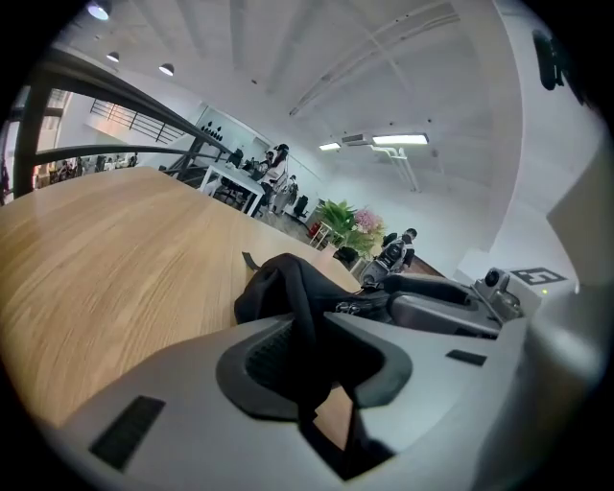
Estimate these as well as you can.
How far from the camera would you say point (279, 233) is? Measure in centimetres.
70cm
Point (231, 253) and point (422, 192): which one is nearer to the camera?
point (231, 253)
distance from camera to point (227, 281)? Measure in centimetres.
25cm
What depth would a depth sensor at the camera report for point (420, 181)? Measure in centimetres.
272cm
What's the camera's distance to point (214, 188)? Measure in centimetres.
247cm
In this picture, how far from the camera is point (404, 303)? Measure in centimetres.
10cm
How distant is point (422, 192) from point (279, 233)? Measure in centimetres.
352cm
